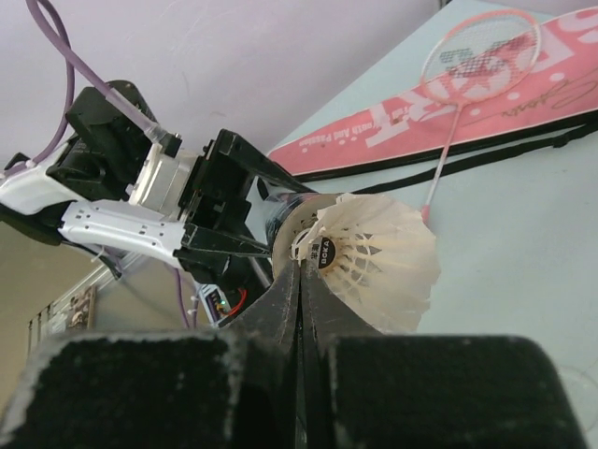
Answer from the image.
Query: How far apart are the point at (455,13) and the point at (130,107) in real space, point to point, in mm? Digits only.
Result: 806
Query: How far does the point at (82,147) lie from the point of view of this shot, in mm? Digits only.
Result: 381
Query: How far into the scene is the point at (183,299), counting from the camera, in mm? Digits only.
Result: 717
